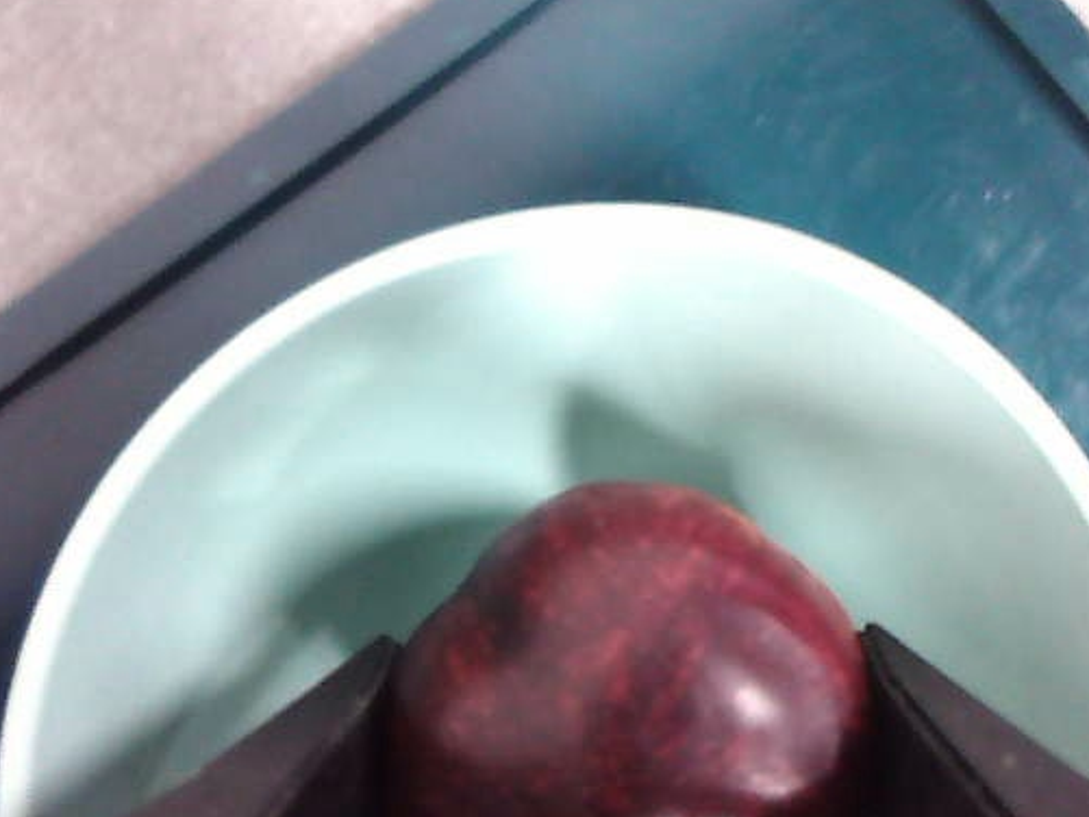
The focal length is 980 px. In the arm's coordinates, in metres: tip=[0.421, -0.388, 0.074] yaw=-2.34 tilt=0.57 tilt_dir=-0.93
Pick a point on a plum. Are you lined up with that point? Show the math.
Plum: pixel (637, 715)
Where the gripper would land: (641, 660)
Offset right in the picture ≈ -0.004 m
Offset up in the picture ≈ -0.005 m
Picture right, in the arm's axes = (cos(yaw), sin(yaw)) = (cos(-2.34), sin(-2.34)) = (-0.696, -0.718)
Picture up, in the arm's axes = (-sin(yaw), cos(yaw)) = (0.718, -0.696)
Move = offset right × picture right + offset up × picture up = -0.004 × (-0.696, -0.718) + (-0.005) × (0.718, -0.696) = (-0.001, 0.006) m
Target = tip + move = (0.421, -0.388) + (-0.001, 0.006) = (0.420, -0.382) m
Distance to move = √((-0.001)² + 0.006²) = 0.006 m
Lined up (within 0.02 m)? 0.006 < 0.02, so yes
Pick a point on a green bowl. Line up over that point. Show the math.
Green bowl: pixel (205, 485)
Where the gripper would land: (641, 660)
Offset right in the picture ≈ -0.051 m
Offset up in the picture ≈ 0.019 m
Picture right, in the arm's axes = (cos(yaw), sin(yaw)) = (cos(-2.34), sin(-2.34)) = (-0.696, -0.718)
Picture up, in the arm's axes = (-sin(yaw), cos(yaw)) = (0.718, -0.696)
Move = offset right × picture right + offset up × picture up = -0.051 × (-0.696, -0.718) + 0.019 × (0.718, -0.696) = (0.049, 0.023) m
Target = tip + move = (0.421, -0.388) + (0.049, 0.023) = (0.470, -0.365) m
Distance to move = √(0.049² + 0.023²) = 0.054 m
Lined up to begin with (within 0.02 m)? 0.054 ≥ 0.02, so no
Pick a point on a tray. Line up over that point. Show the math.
Tray: pixel (964, 142)
Where the gripper would land: (641, 660)
Offset right in the picture ≈ 0.062 m
Offset up in the picture ≈ 0.090 m
Picture right, in the arm's axes = (cos(yaw), sin(yaw)) = (cos(-2.34), sin(-2.34)) = (-0.696, -0.718)
Picture up, in the arm's axes = (-sin(yaw), cos(yaw)) = (0.718, -0.696)
Move = offset right × picture right + offset up × picture up = 0.062 × (-0.696, -0.718) + 0.090 × (0.718, -0.696) = (0.021, -0.107) m
Target = tip + move = (0.421, -0.388) + (0.021, -0.107) = (0.442, -0.495) m
Distance to move = √(0.021² + (-0.107)²) = 0.109 m
Lined up to begin with (within 0.02 m)? 0.109 ≥ 0.02, so no
